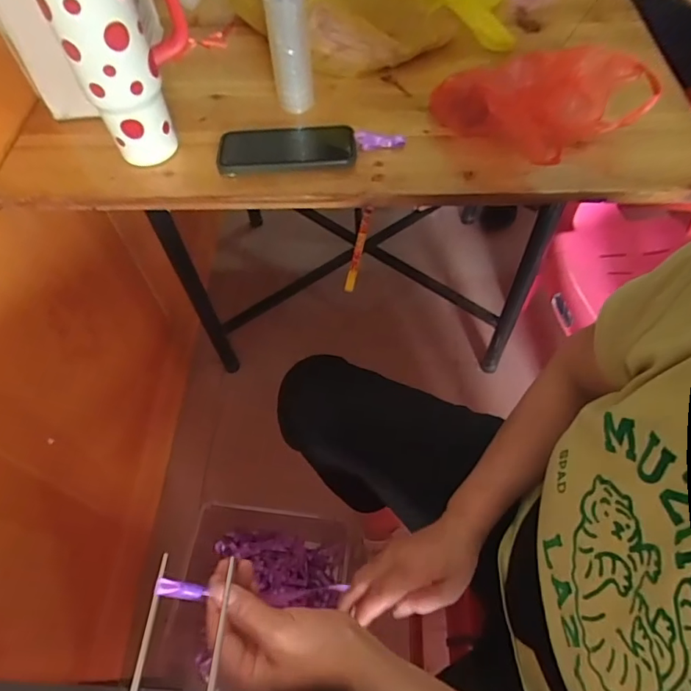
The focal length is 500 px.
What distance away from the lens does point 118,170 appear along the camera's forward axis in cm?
61.4

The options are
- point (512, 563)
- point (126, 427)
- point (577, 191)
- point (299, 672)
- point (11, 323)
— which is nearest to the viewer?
point (299, 672)

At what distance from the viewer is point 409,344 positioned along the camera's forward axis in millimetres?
1382

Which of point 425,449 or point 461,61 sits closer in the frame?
point 425,449

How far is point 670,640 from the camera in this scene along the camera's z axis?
0.829 feet

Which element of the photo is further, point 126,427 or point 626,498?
point 126,427

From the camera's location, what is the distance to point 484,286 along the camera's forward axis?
1567 mm

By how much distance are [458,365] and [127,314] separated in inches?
34.04

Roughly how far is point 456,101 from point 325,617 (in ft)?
1.791

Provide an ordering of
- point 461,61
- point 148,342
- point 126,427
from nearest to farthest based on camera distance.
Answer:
1. point 461,61
2. point 126,427
3. point 148,342

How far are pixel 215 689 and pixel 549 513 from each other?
0.850ft

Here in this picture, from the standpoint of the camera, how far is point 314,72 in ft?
2.310

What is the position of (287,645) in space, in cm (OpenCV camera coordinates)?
(-3.9, 20.0, 33.1)

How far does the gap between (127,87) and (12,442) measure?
0.477 meters

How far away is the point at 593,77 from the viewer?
595mm

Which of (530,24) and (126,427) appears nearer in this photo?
(530,24)

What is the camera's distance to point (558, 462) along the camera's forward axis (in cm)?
37.5

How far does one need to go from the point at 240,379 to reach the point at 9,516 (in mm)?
741

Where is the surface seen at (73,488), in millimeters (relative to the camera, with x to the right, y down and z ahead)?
(-441, 232, 807)

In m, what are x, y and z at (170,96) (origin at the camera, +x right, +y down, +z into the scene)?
(-0.248, -0.353, 0.705)

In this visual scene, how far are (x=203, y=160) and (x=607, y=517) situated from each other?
0.574 metres

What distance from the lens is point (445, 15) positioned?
0.725 meters

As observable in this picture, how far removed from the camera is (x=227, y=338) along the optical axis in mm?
1269
